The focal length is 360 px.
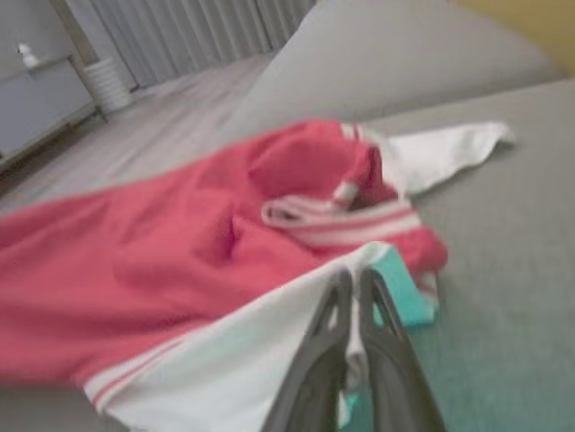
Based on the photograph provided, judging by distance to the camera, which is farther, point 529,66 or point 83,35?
point 83,35

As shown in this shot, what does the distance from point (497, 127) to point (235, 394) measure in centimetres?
23.5

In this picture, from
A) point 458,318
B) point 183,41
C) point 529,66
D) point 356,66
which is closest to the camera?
point 458,318

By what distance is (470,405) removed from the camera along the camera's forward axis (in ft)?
0.375

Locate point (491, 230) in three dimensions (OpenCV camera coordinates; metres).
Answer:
(0.106, 0.007, 0.174)

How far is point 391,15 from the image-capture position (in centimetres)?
94.8

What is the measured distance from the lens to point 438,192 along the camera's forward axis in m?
0.215

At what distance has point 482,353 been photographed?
0.127 metres

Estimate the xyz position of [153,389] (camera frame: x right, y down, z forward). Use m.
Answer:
(-0.053, 0.069, 0.148)

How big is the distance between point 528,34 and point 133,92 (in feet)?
12.937

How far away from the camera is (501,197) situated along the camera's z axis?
19.2cm

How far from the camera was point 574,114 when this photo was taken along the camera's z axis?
9.70 inches

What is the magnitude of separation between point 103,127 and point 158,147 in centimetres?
119.5

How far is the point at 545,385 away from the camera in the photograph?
0.360 ft

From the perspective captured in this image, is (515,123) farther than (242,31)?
No

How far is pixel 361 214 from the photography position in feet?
0.567

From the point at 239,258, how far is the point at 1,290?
0.154m

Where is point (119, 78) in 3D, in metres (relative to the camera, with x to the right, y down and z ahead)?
(-1.343, -1.101, 3.315)

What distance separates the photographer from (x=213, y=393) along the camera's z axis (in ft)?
0.440

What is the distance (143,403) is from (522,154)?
25.1cm

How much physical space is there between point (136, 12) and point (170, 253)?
4.076 m

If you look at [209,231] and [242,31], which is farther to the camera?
[242,31]

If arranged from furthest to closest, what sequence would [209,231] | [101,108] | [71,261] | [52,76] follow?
[101,108]
[52,76]
[71,261]
[209,231]
